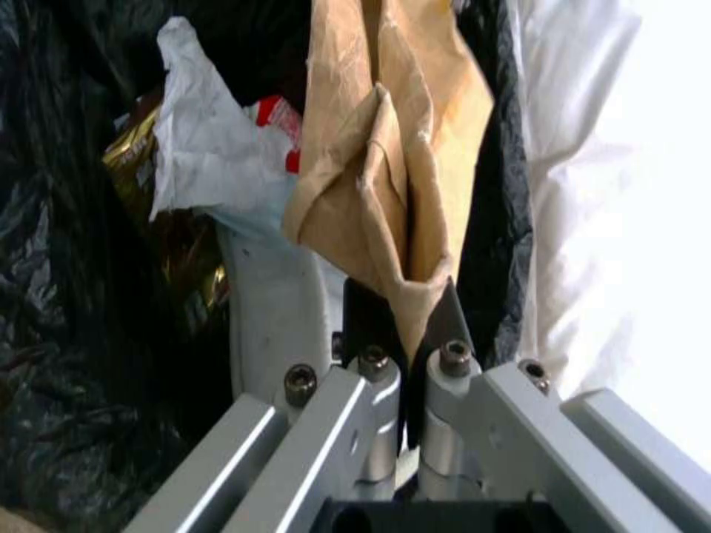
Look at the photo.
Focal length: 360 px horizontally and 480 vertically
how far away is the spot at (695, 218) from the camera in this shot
Approx. 13.1 inches

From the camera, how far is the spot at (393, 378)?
Approx. 3.7 inches

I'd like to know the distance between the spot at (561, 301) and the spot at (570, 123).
Approx. 5.9 inches

